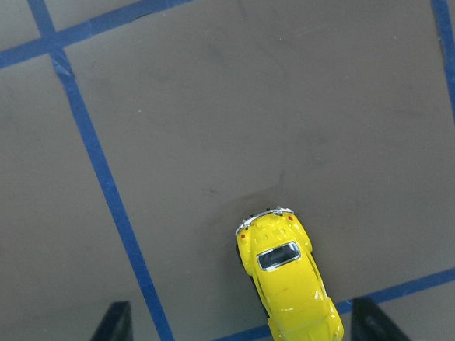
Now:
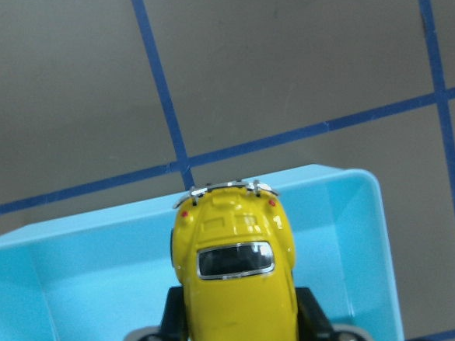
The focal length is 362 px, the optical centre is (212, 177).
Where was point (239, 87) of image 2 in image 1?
[239, 266]
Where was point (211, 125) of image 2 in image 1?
[206, 312]
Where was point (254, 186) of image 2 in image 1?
moved
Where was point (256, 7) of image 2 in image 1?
[255, 172]
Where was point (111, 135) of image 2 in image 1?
[79, 330]
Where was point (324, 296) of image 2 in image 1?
out of view
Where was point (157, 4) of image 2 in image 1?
[127, 173]
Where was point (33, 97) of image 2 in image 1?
out of view
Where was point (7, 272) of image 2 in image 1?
out of view
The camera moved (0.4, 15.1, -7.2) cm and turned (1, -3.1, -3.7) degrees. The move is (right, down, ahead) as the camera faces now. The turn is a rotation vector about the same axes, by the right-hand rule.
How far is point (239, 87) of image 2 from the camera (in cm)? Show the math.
In image 1: (239, 266)
Lens distortion: small
With the camera's turn undone = (239, 266) rotated by (-1, 3.1, 3.7) degrees = (253, 275)
Shift in y = 275 - 87 = 188 px
Pixels from centre = 275 - 177 = 98 px
Depth = (focal length * move down - pixels from centre * move ahead) / shift = (362 * 15.1 - 98 * (-7.2)) / 188 = (5466.2 - (-705.6)) / 188 = 6171.8 / 188 = 32.8 cm
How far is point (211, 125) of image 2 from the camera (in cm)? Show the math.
In image 1: (206, 312)
Lens distortion: small
With the camera's turn undone = (206, 312) rotated by (-1, 3.1, 3.7) degrees = (217, 319)
Shift in y = 319 - 125 = 194 px
Pixels from centre = 319 - 177 = 142 px
Depth = (focal length * move down - pixels from centre * move ahead) / shift = (362 * 15.1 - 142 * (-7.2)) / 194 = (5466.2 - (-1022.4)) / 194 = 6488.6 / 194 = 33.4 cm
